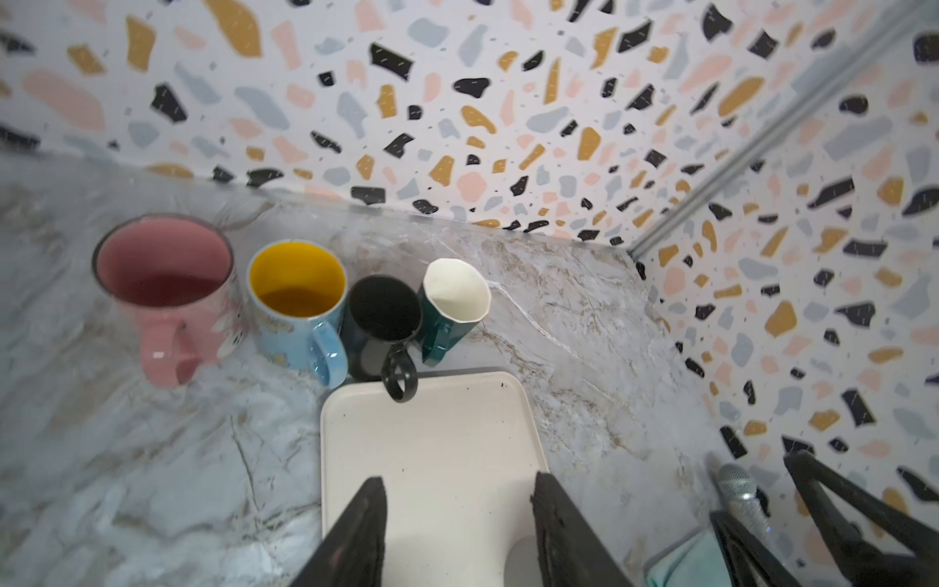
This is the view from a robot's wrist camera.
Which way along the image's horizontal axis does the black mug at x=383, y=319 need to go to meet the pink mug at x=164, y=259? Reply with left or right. left
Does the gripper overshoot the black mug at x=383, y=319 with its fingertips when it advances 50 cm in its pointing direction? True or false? true
